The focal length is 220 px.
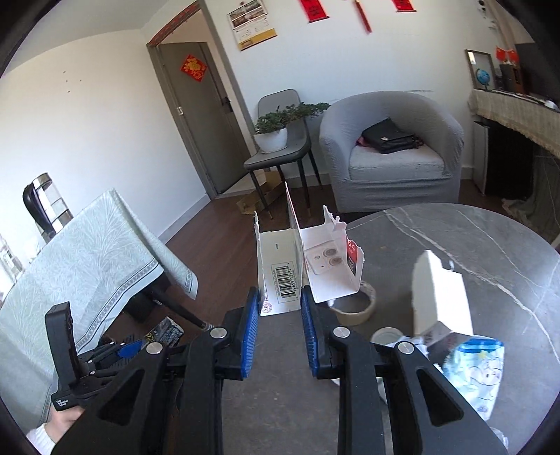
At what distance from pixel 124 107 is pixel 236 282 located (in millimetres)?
1853

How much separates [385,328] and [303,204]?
140.8 cm

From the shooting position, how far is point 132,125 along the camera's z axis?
1.426 metres

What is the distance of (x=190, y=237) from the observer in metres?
1.748

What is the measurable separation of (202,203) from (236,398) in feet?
7.563

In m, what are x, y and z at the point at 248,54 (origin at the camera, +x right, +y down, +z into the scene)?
(-0.236, -1.393, 1.191)

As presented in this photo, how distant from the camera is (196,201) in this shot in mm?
2192

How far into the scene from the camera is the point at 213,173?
2310 millimetres

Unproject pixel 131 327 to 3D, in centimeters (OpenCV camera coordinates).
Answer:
(-92.8, 56.9, 102.7)

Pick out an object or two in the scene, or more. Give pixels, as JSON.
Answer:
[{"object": "blue-white plastic bag", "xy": [480, 371]}, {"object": "torn white cardboard box", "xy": [280, 266]}]

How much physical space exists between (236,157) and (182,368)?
2757 millimetres

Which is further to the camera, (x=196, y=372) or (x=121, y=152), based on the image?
(x=121, y=152)

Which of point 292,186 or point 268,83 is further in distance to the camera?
point 292,186

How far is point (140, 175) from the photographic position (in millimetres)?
1600

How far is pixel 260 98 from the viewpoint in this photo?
4.626 ft

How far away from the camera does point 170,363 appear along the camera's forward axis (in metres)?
0.061

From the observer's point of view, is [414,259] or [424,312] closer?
[424,312]

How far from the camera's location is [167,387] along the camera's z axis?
5.3cm
